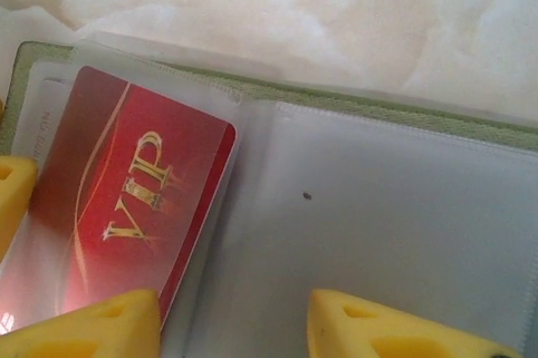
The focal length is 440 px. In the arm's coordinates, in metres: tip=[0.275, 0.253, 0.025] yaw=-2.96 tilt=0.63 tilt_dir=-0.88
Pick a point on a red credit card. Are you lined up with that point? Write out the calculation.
Red credit card: at (136, 163)
Where the gripper would land if lowered straight down: (255, 296)
Offset right in the image ~ -0.027 m
Offset up in the image ~ 0.032 m
Image right, in the arm's axes = (cos(yaw), sin(yaw)) = (cos(-2.96), sin(-2.96)) = (-0.984, -0.181)
Image up, in the arm's axes = (-sin(yaw), cos(yaw)) = (0.181, -0.984)
Move = offset right * image right + offset up * image up = -0.027 * (-0.984, -0.181) + 0.032 * (0.181, -0.984) = (0.032, -0.027) m
Goal = tip + move = (0.275, 0.253) + (0.032, -0.027) = (0.307, 0.226) m
Length of the move = sqrt(0.032**2 + (-0.027)**2) = 0.042 m
Lined up (within 0.02 m)? 0.042 >= 0.02, so no
